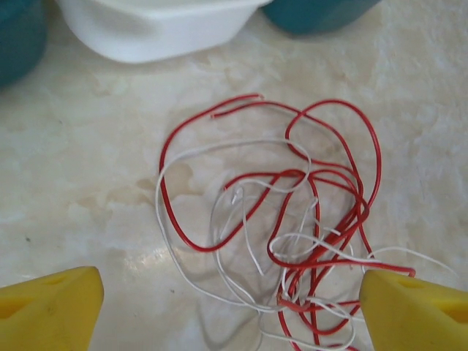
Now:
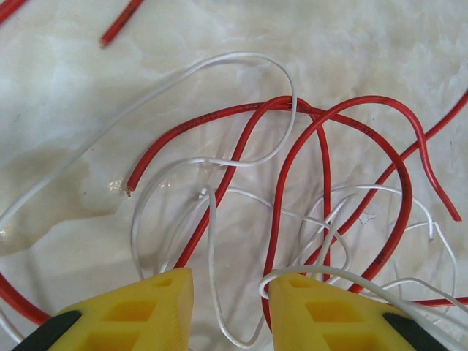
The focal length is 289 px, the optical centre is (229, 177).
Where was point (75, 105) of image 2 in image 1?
[189, 144]
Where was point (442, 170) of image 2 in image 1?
[416, 201]
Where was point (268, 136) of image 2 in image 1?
[282, 166]
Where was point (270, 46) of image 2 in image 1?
[282, 120]
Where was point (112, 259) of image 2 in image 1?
[200, 217]
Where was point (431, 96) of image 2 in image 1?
[400, 150]
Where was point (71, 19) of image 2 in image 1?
[190, 109]
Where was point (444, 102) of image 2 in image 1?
[413, 155]
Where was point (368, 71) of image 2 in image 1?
[348, 133]
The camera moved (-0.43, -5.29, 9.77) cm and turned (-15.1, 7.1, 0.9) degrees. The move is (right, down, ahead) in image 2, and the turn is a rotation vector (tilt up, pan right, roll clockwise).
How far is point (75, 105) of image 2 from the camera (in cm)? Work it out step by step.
In image 1: (189, 144)
Lens distortion: small
Corrected for the turn = (189, 144) rotated by (15.1, -7.1, -0.9) degrees = (146, 61)
Parallax in x = 146 − 75 = 71 px
Pixels from centre = 146 − 229 = -83 px
Depth = (focal length × move right − pixels from centre × move ahead) ÷ parallax = (289 × (-0.43) − (-83) × 9.77) ÷ 71 = (-124.27 − (-810.91)) ÷ 71 = 686.64 ÷ 71 = 9.7 cm
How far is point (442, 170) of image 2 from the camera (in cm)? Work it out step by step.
In image 1: (416, 201)
Lens distortion: small
Corrected for the turn = (416, 201) rotated by (15.1, -7.1, -0.9) degrees = (371, 123)
Parallax in x = 371 − 442 = -71 px
Pixels from centre = 371 − 229 = 142 px
Depth = (focal length × move right − pixels from centre × move ahead) ÷ parallax = (289 × (-0.43) − 142 × 9.77) ÷ (-71) = (-124.27 − 1387.34) ÷ (-71) = -1511.61 ÷ (-71) = 21.3 cm
